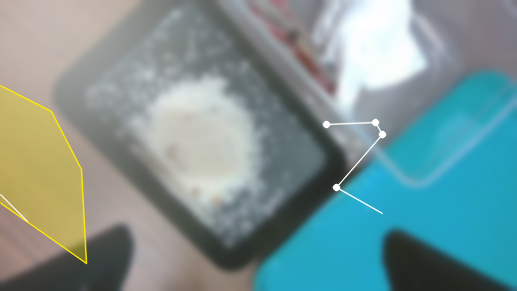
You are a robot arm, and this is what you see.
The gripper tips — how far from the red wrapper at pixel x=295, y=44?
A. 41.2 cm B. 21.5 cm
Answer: B
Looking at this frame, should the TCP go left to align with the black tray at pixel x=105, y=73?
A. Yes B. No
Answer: A
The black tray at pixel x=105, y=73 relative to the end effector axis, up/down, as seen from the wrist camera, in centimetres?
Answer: up: 1.8 cm
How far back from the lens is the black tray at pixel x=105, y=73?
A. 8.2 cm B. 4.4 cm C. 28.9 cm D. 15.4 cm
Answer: C
